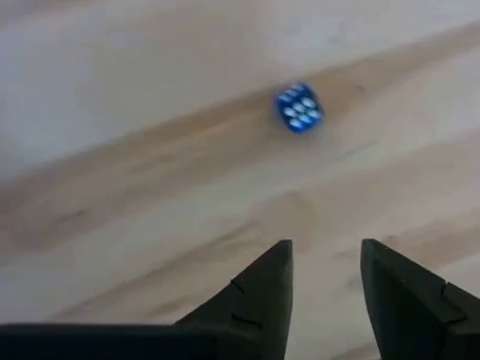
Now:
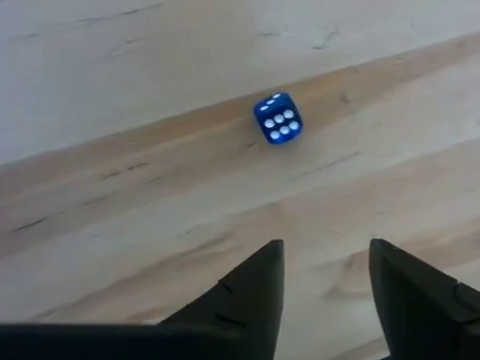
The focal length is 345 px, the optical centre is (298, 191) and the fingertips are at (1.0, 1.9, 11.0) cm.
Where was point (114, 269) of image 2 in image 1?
[144, 260]
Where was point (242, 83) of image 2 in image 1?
[260, 76]
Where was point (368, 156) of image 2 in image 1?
[385, 143]
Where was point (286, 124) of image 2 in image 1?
[307, 113]
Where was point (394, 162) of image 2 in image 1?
[411, 149]
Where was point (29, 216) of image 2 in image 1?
[66, 210]
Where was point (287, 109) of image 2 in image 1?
[307, 98]
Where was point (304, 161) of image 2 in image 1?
[325, 149]
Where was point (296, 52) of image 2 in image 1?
[308, 47]
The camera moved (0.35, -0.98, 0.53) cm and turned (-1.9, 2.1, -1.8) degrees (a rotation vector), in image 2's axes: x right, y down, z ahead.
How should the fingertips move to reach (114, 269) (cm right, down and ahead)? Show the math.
In image 1: (144, 260)
Lens distortion: small
Corrected for the turn = (144, 260) rotated by (1.9, -2.1, 1.8) degrees = (128, 244)
Parallax in y = 244 − 269 = -25 px
Pixels from centre = 244 − 191 = 53 px
Depth = (focal length × move down − pixels from centre × move ahead) ÷ parallax = (345 × (-0.98) − 53 × 0.53) ÷ (-25) = (-338.1 − 28.09) ÷ (-25) = -366.19 ÷ (-25) = 14.6 cm
Right of the camera = (x − centre x) × depth ÷ focal length = (114 − 298) × 14.6 ÷ 345 = -7.8 cm
Down from the camera = (y − centre y) × depth ÷ focal length = (269 − 191) × 14.6 ÷ 345 = 3.3 cm
From the fingertips = (right, down, depth) − fingertips = (-7.8, 3.3, 14.6) − (1.0, 1.9, 11.0) = (-8.8, 1.4, 3.6) cm
Between the fingers? no
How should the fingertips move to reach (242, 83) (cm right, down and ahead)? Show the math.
In image 1: (260, 76)
Lens distortion: small
Corrected for the turn = (260, 76) rotated by (1.9, -2.1, 1.8) degrees = (250, 61)
Parallax in y = 61 − 83 = -22 px
Pixels from centre = 61 − 191 = -130 px
Depth = (focal length × move down − pixels from centre × move ahead) ÷ parallax = (345 × (-0.98) − (-130) × 0.53) ÷ (-22) = (-338.1 − (-68.9)) ÷ (-22) = -269.2 ÷ (-22) = 12.2 cm
Right of the camera = (x − centre x) × depth ÷ focal length = (242 − 298) × 12.2 ÷ 345 = -2.0 cm
Down from the camera = (y − centre y) × depth ÷ focal length = (83 − 191) × 12.2 ÷ 345 = -3.8 cm
From the fingertips = (right, down, depth) − fingertips = (-2.0, -3.8, 12.2) − (1.0, 1.9, 11.0) = (-3.0, -5.7, 1.2) cm
Between the fingers? no
